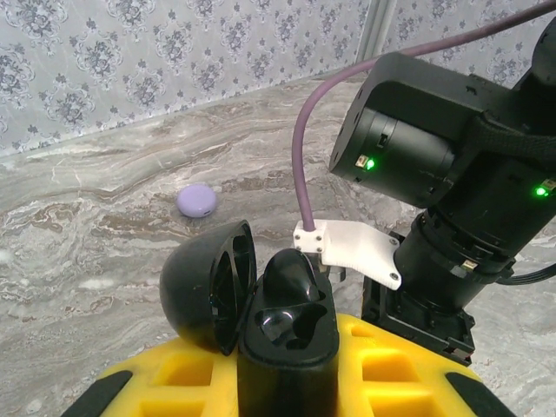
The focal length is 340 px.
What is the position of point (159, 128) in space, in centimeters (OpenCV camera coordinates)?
(-20.0, -13.2, 55.3)

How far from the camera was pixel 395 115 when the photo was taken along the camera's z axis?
165 mm

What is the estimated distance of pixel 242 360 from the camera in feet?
0.213

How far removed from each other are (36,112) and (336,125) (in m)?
0.470

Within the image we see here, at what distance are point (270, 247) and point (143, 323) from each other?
160 mm

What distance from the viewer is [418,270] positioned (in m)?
0.217

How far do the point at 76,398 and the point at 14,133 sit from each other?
0.390m

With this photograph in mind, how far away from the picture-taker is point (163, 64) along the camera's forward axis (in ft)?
1.816

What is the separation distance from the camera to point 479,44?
25.69 inches

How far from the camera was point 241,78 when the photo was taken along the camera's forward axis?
26.31 inches

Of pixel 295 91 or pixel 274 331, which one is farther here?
pixel 295 91

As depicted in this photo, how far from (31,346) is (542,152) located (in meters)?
0.404

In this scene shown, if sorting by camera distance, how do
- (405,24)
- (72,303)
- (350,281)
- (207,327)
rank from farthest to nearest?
(405,24)
(350,281)
(72,303)
(207,327)

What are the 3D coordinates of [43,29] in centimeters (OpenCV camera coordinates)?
(-30.4, -22.9, 43.0)

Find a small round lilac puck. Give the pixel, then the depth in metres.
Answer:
(196, 200), 0.427 metres

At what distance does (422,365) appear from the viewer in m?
0.065

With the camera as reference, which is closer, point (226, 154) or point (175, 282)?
point (175, 282)

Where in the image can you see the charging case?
[287, 344]

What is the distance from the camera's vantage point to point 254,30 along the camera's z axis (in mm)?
622
